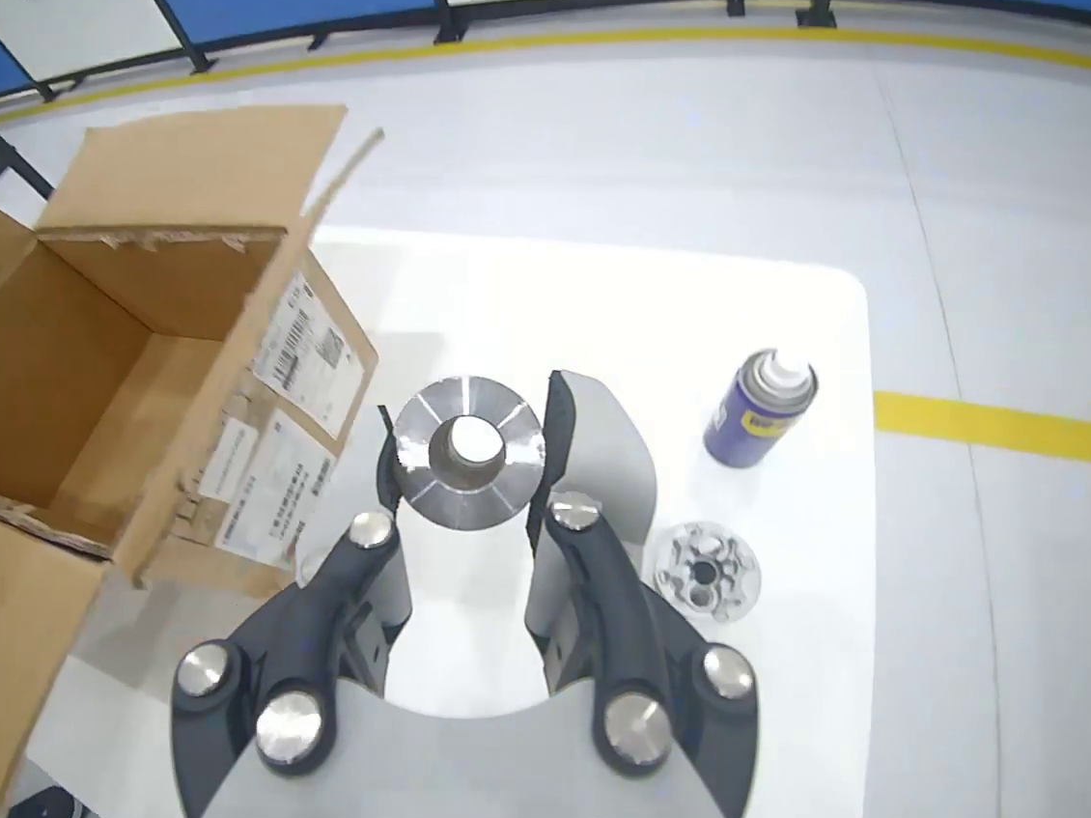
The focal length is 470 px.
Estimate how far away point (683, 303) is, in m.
0.41
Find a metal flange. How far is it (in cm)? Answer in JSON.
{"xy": [706, 571], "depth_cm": 26.4}
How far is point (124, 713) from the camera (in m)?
0.34
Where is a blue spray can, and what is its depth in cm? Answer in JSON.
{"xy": [760, 409], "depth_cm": 27.1}
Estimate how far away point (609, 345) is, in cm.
40.9
